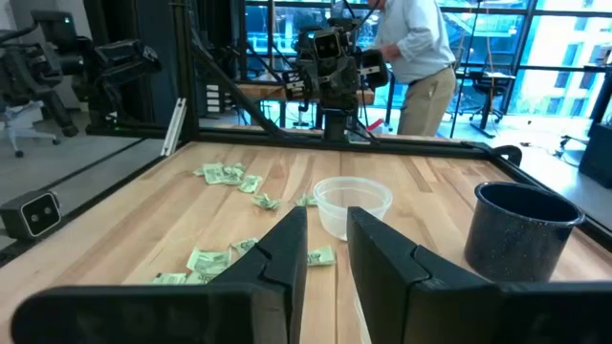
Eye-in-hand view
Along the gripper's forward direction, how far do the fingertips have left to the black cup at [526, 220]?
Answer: 17.0cm
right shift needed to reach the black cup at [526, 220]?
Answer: yes
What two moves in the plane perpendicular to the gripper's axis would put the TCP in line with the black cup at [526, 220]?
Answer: 20.7cm right, then 9.6cm down
